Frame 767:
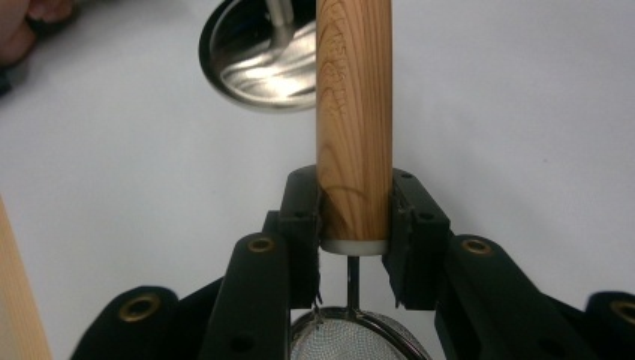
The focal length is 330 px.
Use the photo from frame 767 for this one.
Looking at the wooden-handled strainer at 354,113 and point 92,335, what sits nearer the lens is point 92,335.
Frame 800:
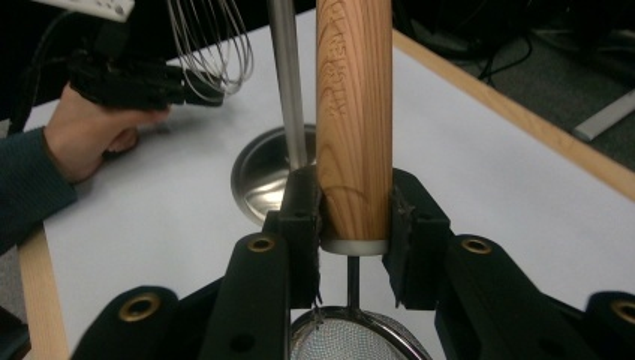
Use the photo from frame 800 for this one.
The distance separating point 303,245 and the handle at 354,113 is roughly 3.9cm.
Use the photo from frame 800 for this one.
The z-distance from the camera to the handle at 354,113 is 9.0cm.
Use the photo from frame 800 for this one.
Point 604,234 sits 30.3cm from the camera.
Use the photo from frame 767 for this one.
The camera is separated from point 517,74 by 23.9cm.
